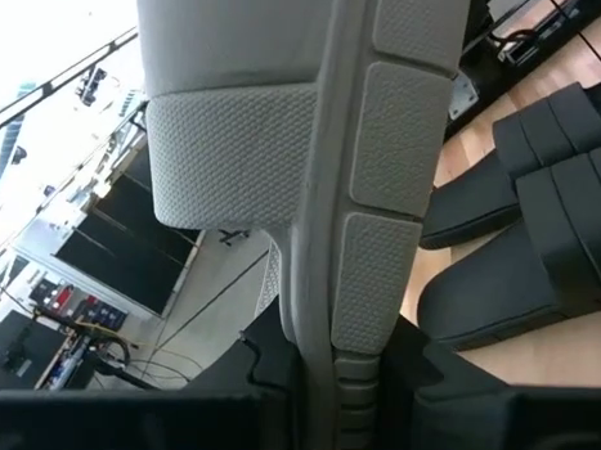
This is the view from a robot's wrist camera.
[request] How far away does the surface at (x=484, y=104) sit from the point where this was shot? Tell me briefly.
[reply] About 65.1 centimetres from the camera.
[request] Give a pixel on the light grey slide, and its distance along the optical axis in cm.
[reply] (x=376, y=189), 7.1 centimetres
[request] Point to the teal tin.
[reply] There isn't a teal tin in this view.
